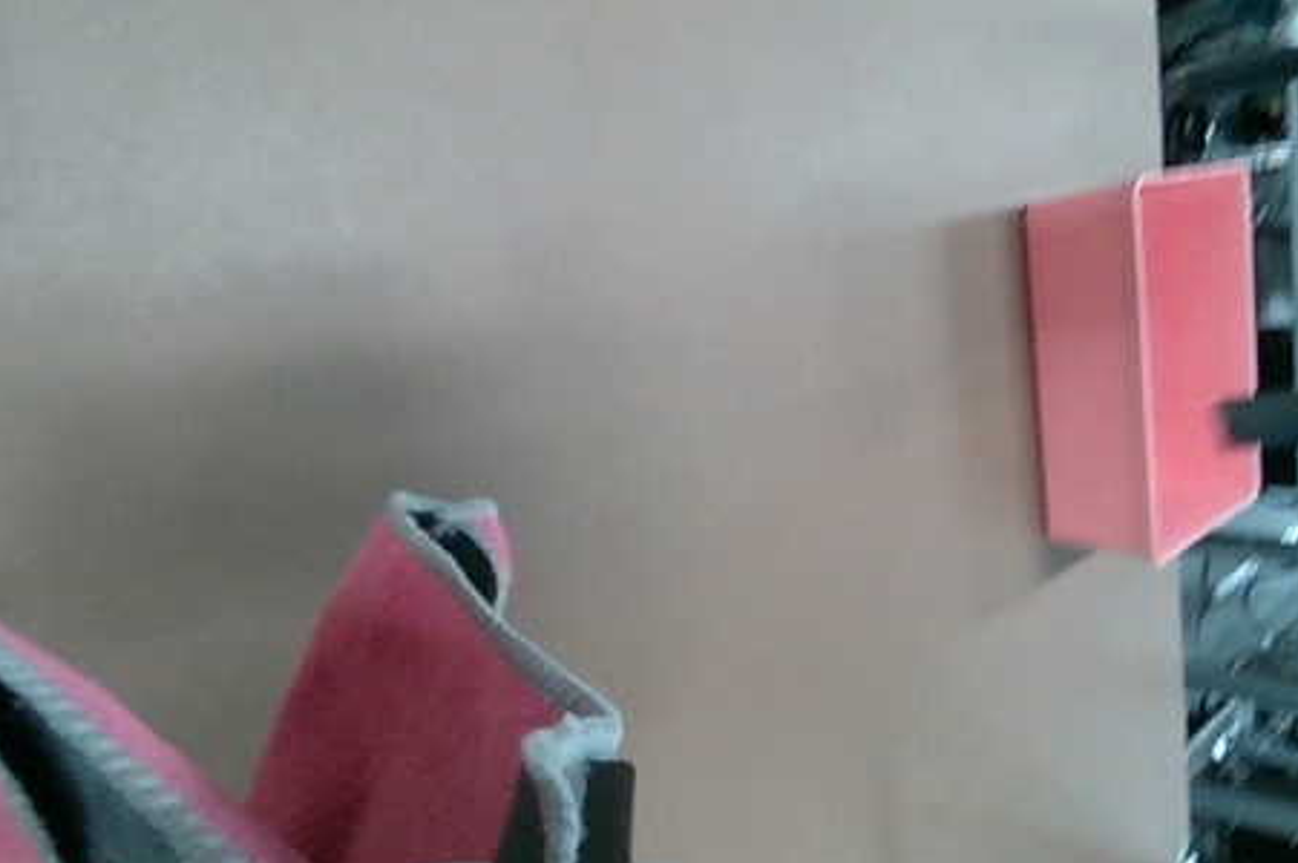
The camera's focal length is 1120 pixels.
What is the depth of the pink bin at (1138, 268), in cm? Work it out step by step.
Real size ≈ 31.1 cm
Opposite edges: (1135, 186), (1161, 562)
Size in pixels = √((1161 - 1135)² + (562 - 186)²) = 377 px
Depth = focal length × real size / size in pixels = 1120 × 31.1 / 377 = 92.4 cm
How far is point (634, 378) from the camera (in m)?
0.655
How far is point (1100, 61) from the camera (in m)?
1.045
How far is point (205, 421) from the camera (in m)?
0.486
